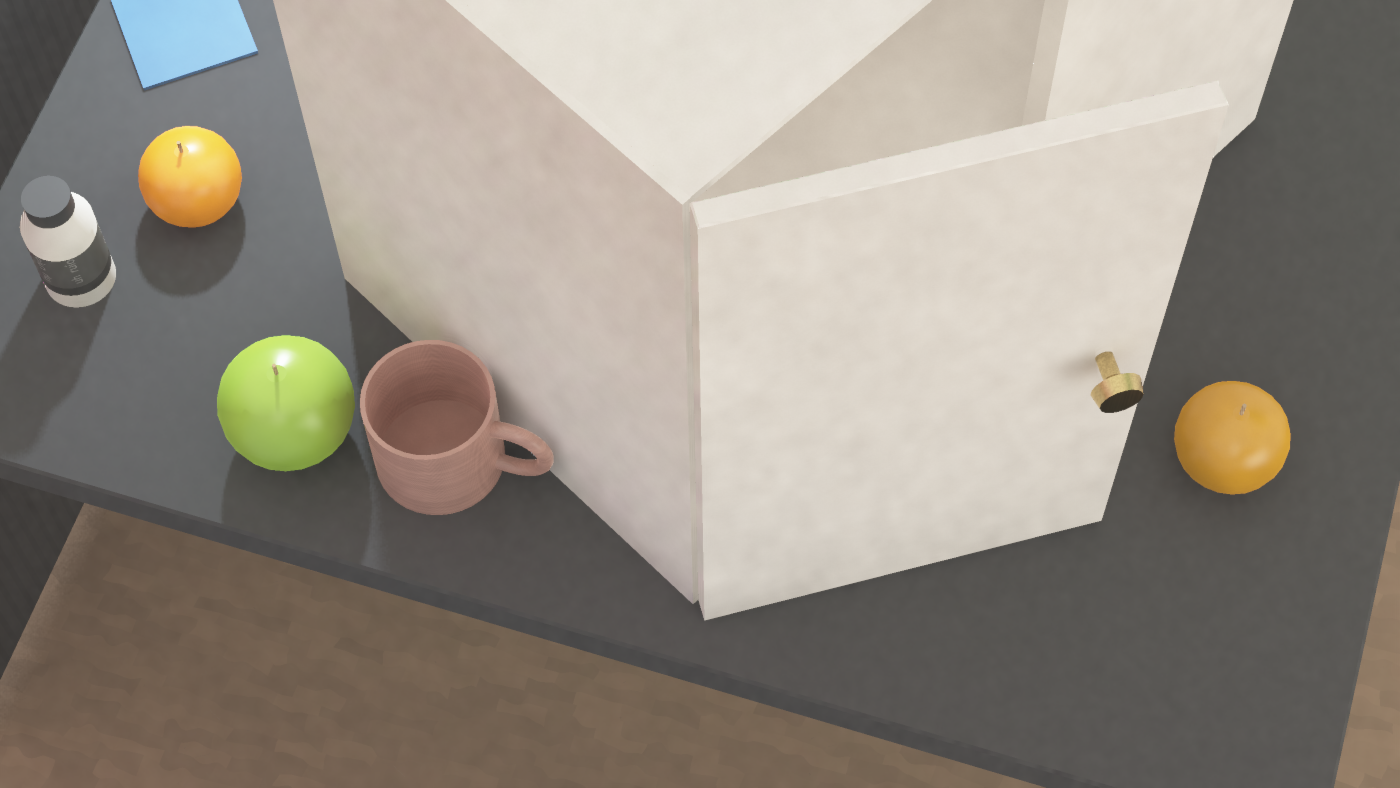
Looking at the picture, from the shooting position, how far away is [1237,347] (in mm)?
1627

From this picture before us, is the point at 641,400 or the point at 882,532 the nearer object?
the point at 641,400

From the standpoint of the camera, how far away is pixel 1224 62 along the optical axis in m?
1.567

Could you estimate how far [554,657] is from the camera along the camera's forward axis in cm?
219.6

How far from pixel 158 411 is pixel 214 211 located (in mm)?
134

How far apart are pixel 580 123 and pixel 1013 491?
0.435m

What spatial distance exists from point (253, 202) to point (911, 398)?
0.536m

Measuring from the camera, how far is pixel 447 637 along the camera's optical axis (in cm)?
220.5

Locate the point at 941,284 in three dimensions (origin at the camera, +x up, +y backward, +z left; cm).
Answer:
(5.3, -125.0, -11.7)

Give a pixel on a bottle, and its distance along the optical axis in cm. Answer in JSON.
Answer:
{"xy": [65, 243], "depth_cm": 158.6}

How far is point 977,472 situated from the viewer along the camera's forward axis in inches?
57.37

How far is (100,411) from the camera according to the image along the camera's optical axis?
161.3 cm

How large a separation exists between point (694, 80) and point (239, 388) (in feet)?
1.547

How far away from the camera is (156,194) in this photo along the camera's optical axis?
163.3 cm

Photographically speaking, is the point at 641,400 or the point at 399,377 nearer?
the point at 641,400

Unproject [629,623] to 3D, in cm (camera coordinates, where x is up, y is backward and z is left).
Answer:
(-13.7, -154.3, 4.2)

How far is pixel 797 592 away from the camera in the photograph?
154.1cm

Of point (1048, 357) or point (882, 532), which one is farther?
point (882, 532)
